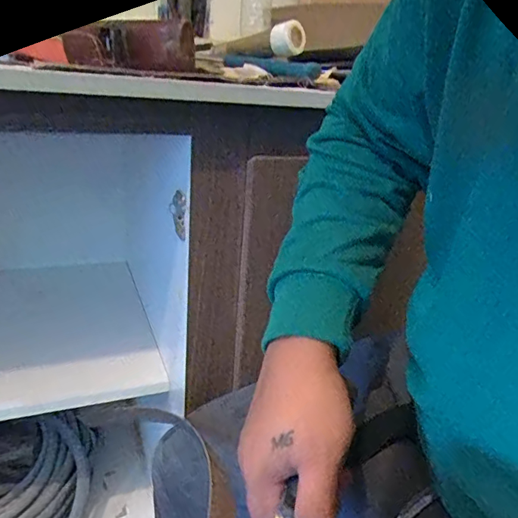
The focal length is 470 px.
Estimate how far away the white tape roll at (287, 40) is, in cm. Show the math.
Endpoints: (287, 20), (287, 57)
True size: about 4.0 cm
Apparent size = 57 - 20 = 37 px
Distance = focal length * true size / apparent size = 470 * 4.0 / 37 = 50.8 cm
